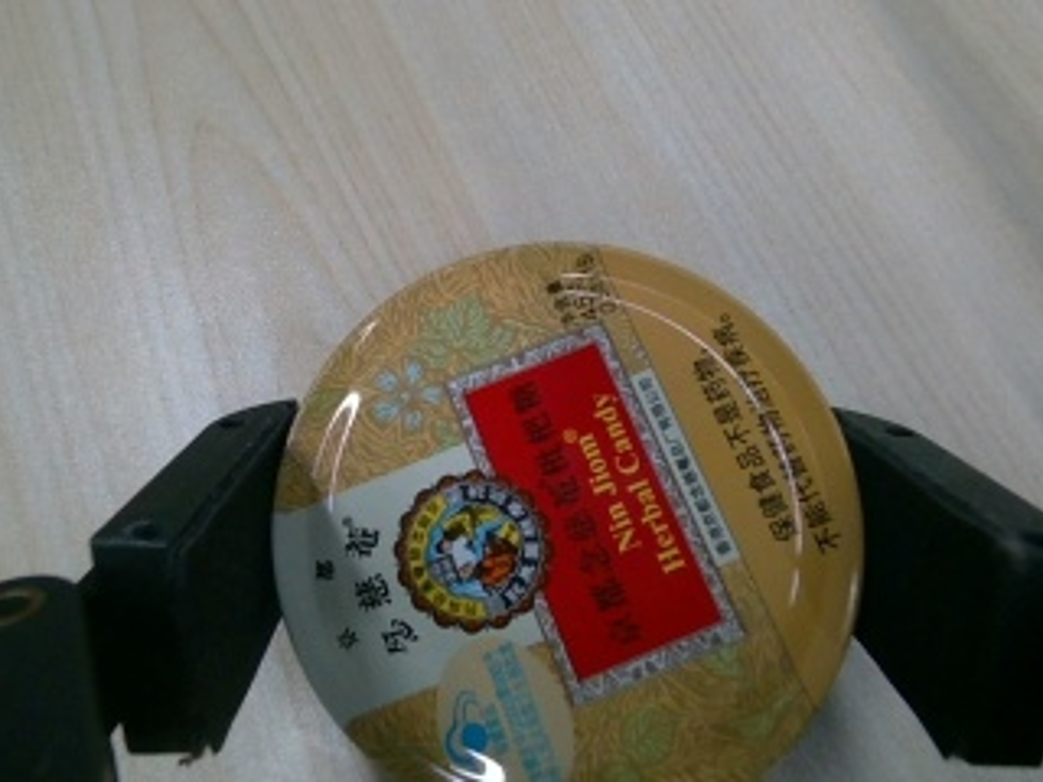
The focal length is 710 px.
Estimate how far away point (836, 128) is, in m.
0.120
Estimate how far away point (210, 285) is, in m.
0.119
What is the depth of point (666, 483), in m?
0.072
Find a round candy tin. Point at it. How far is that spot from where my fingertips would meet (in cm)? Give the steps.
Where the fingertips would meet: pixel (537, 431), depth ≈ 11.2 cm
Round candy tin: pixel (572, 513), depth ≈ 7.2 cm
Ahead = object depth - fingertip depth = 7.2 - 11.2 = -4.0 cm
Right of the fingertips ≈ 0.0 cm
Down from the fingertips ≈ 0.6 cm
Total distance = sqrt(ahead^2 + right^2 + down^2) = sqrt((-4.0)^2 + 0.0^2 + 0.6^2) = 4.0 cm
